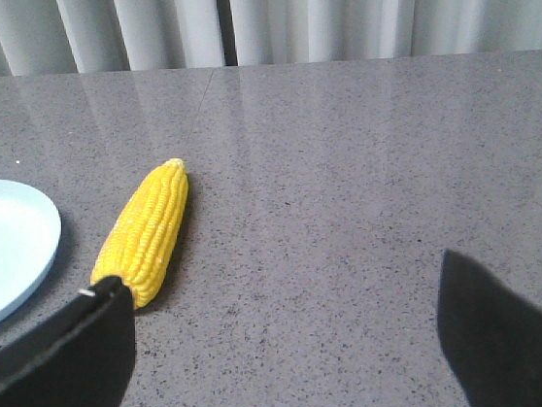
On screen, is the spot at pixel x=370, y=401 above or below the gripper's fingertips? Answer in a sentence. In the picture, the spot at pixel x=370, y=401 is below the gripper's fingertips.
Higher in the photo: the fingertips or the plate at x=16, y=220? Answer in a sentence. The plate at x=16, y=220 is higher in the photo.
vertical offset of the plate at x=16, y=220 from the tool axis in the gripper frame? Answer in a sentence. The up/down move of the end effector in its own frame that lines it up with the plate at x=16, y=220 is 12.7 centimetres down.
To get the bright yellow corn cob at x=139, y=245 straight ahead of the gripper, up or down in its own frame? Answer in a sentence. For pointing at the bright yellow corn cob at x=139, y=245, the required vertical shift in the gripper frame is down.
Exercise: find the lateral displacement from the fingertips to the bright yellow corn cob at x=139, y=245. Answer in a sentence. Seen from the wrist camera, the bright yellow corn cob at x=139, y=245 is offset from the fingertips by 10.9 centimetres left.
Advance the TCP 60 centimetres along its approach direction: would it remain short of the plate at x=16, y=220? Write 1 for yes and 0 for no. 0
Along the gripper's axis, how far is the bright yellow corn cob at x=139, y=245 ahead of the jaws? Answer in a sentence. The remaining forward travel before the fingers are even with the bright yellow corn cob at x=139, y=245 is 21.8 centimetres.
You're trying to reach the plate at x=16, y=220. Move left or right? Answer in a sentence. To center on the plate at x=16, y=220, the arm must translate left.
